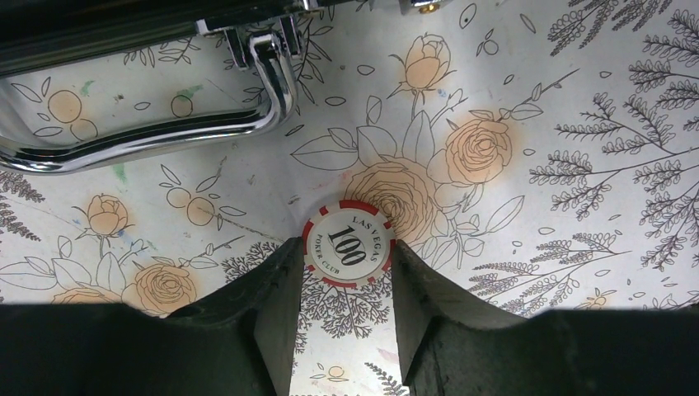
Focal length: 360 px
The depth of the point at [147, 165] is 13.9 centimetres.
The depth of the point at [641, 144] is 14.0 centimetres.
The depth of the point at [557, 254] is 15.6 centimetres.
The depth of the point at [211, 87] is 12.9 centimetres.
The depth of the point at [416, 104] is 13.3 centimetres.
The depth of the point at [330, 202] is 14.6 centimetres.
